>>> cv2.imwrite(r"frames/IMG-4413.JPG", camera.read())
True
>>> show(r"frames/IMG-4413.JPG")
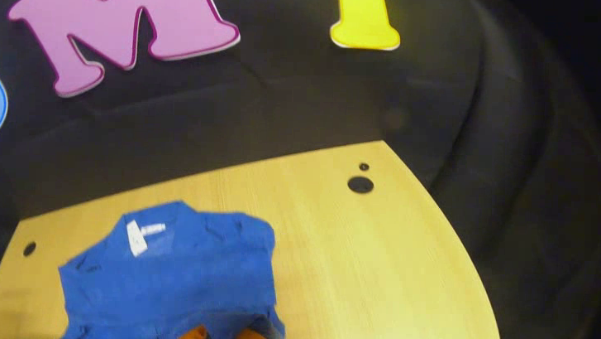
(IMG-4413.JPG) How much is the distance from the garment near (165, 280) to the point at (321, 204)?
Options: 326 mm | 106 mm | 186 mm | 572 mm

326 mm

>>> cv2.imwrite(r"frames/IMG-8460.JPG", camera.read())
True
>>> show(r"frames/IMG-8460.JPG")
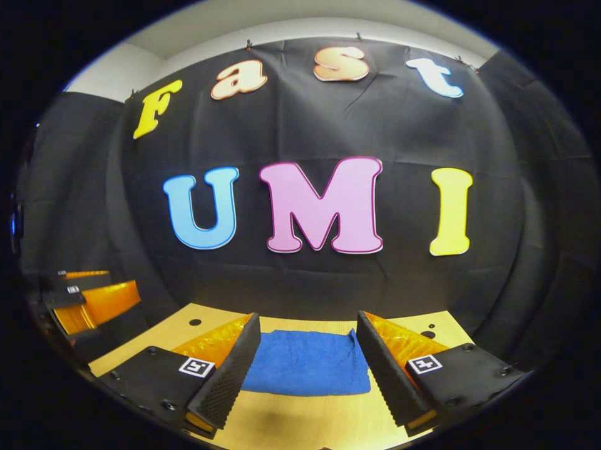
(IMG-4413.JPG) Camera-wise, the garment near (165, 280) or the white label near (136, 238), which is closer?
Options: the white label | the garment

the garment

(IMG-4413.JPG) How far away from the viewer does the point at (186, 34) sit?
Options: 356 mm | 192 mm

356 mm

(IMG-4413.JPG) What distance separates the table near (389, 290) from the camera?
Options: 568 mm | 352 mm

352 mm

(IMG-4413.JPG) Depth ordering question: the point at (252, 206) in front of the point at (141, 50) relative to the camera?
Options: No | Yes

No

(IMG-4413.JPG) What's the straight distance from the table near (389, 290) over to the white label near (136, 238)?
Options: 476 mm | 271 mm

476 mm

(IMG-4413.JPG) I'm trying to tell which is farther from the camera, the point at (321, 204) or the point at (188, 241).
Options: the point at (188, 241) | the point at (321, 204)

the point at (321, 204)

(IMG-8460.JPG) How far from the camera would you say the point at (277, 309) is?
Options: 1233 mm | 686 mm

686 mm

